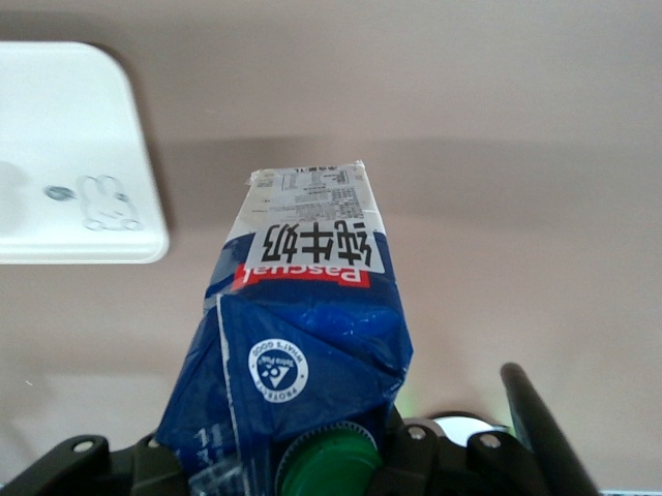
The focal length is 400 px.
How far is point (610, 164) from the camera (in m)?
0.392
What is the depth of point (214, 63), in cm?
34.0
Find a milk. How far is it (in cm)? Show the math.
Location: (310, 300)
Endpoints: (204, 303), (406, 374)
Apparent span = sqrt((406 - 204)**2 + (374 - 303)**2) = 214 px
Physical span ~ 5.8 cm
Depth = focal length * physical span / apparent span = 400 * 5.8 / 214 = 10.8 cm
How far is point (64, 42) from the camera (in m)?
0.328
